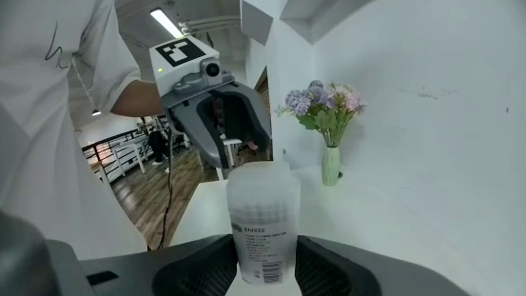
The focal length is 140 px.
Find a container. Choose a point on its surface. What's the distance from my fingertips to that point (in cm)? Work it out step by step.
Where the fingertips would meet: pixel (256, 236), depth ~ 10.7 cm
Container: pixel (263, 227), depth ~ 8.1 cm
Ahead = object depth - fingertip depth = 8.1 - 10.7 = -2.6 cm
Right of the fingertips ~ 0.5 cm
Down from the fingertips ~ -1.8 cm
Total distance = sqrt(ahead**2 + right**2 + down**2) = sqrt((-2.6)**2 + 0.5**2 + (-1.8)**2) = 3.2 cm
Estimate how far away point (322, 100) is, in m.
0.30
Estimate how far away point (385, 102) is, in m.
0.31
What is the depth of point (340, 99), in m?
0.28
